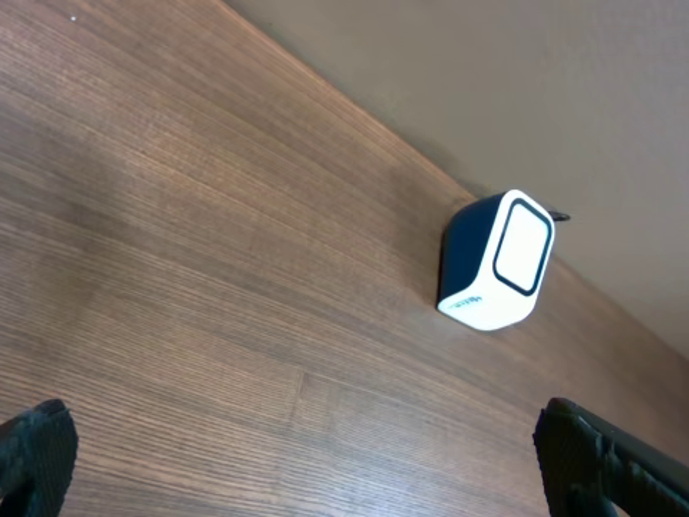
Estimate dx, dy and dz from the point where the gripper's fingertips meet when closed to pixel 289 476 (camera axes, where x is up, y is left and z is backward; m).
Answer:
(-0.121, 0.031, -0.233)

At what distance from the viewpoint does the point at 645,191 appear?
21.32 inches

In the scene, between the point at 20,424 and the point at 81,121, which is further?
the point at 81,121

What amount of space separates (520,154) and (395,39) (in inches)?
7.66

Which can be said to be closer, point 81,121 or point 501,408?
point 81,121

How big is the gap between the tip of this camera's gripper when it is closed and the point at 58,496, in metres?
0.049

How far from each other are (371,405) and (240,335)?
132mm

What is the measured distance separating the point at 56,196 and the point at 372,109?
329mm

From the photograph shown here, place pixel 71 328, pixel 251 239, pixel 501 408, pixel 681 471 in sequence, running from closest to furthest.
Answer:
pixel 681 471
pixel 71 328
pixel 251 239
pixel 501 408

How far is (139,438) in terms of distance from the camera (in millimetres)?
271

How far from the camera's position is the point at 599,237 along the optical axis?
2.048 ft

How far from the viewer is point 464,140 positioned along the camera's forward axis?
0.519 meters

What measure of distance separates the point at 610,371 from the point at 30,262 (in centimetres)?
72.0

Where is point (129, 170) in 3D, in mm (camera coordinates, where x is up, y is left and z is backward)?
(61, 149, -312)

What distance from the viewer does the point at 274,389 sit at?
33.9 centimetres

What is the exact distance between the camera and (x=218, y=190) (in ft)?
1.160

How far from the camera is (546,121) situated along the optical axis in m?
0.481

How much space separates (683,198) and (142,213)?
0.562 metres

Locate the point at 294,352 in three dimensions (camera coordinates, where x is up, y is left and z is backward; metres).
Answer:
(-0.073, 0.039, -0.359)

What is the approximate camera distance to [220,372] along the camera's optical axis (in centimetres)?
31.6

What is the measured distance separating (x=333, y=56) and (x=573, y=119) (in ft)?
0.799

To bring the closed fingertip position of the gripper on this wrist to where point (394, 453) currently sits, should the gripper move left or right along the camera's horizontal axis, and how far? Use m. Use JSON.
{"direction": "right", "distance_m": 0.049}

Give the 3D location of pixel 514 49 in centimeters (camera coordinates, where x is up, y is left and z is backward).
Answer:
(18.3, -14.8, -41.9)

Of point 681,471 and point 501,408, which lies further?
point 501,408

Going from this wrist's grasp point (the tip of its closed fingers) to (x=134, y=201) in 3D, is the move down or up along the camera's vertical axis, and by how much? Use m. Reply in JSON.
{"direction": "up", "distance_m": 0.073}

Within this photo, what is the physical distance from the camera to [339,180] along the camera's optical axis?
0.440 m

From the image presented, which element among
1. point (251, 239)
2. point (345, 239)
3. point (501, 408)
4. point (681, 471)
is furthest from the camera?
point (501, 408)
